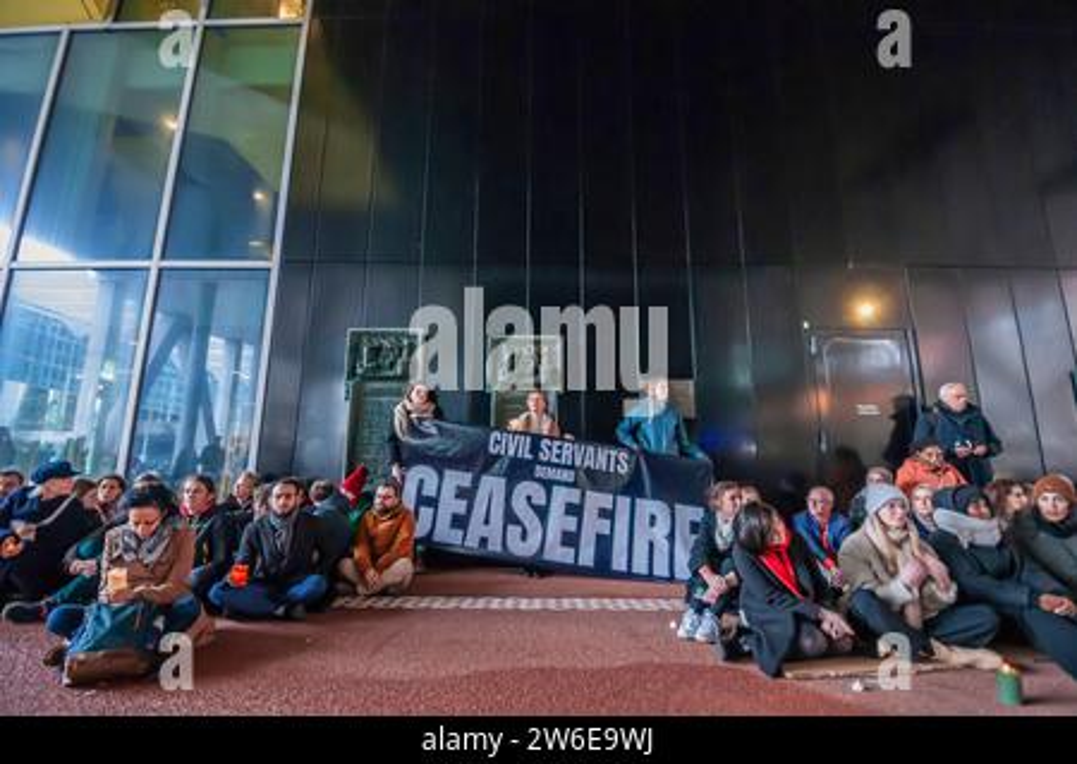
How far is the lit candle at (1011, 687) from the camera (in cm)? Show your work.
Edge pixels: (1007, 663), (1011, 706)
Actual size ≈ 17.5 cm
Size in the image = √((1011 − 1007)² + (706 − 663)²) = 43 px
Focal length ≈ 500 px
Distance from the camera = focal length × actual size / size in the image = 500 × 17.5 / 43 = 203.5 cm
